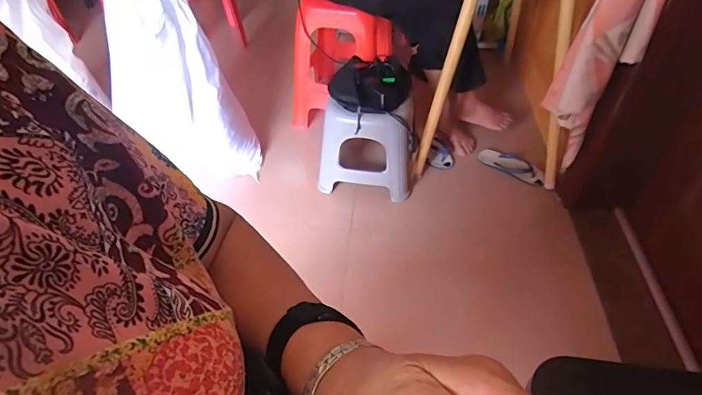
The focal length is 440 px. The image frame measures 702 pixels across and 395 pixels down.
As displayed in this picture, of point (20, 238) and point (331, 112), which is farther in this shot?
point (331, 112)

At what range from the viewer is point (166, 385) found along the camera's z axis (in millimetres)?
190

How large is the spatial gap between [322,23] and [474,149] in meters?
0.732

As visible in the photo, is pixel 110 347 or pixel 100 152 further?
pixel 100 152

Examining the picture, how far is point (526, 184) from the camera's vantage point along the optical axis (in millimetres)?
1543

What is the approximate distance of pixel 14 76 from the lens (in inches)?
7.85

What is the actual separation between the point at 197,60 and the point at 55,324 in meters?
1.279

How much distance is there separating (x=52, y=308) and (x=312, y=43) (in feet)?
4.826

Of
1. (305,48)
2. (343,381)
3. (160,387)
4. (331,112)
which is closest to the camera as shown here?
(160,387)

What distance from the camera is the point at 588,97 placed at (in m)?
1.129

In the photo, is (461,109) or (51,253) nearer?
(51,253)

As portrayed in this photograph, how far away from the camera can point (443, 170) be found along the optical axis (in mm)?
1603

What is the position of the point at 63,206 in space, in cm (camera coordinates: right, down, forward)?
(-13.0, 0.4, 19.6)

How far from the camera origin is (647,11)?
3.001 feet

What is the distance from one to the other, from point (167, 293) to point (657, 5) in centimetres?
110.3

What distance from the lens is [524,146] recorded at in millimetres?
1646

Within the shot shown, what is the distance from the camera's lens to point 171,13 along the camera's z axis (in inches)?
49.18

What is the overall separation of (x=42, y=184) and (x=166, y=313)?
0.079 meters

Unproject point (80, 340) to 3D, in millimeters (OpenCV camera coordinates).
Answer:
(-109, 57, 175)

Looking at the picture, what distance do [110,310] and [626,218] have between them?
1.505 meters

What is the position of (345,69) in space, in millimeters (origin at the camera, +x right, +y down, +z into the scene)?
(-18, -387, 1313)

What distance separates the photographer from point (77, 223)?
200 millimetres

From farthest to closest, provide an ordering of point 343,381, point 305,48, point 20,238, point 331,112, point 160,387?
1. point 305,48
2. point 331,112
3. point 343,381
4. point 160,387
5. point 20,238
